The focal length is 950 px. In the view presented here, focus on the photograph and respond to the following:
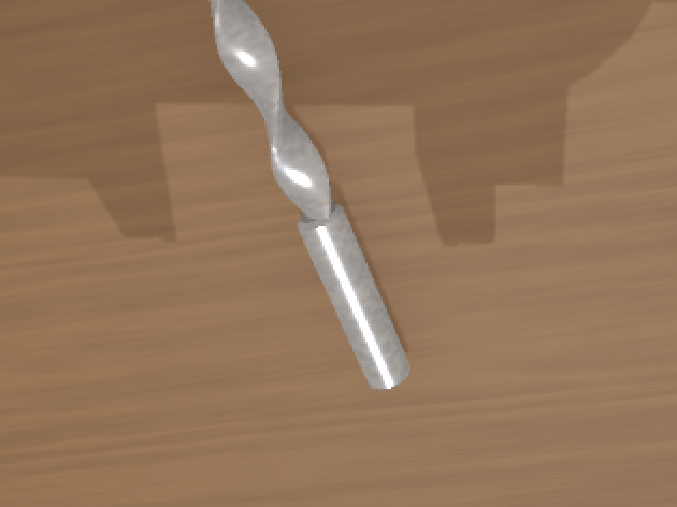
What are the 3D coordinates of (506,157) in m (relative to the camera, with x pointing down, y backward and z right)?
(-0.014, -0.135, 0.024)

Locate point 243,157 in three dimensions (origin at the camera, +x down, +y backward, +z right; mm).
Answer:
(-14, -140, -14)

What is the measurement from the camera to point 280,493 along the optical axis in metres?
0.170

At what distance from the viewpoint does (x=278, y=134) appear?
130mm

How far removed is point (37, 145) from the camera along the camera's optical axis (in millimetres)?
143

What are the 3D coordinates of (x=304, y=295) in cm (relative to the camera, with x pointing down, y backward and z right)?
(0.7, -15.0, -0.5)

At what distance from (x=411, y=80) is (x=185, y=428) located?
7.3 centimetres

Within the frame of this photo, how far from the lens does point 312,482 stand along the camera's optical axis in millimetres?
168

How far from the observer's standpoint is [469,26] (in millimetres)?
127

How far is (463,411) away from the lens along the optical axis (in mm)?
157

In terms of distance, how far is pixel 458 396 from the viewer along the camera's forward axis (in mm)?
155

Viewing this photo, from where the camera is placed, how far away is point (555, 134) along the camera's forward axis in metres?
0.132

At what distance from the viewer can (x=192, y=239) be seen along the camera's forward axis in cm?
14.8
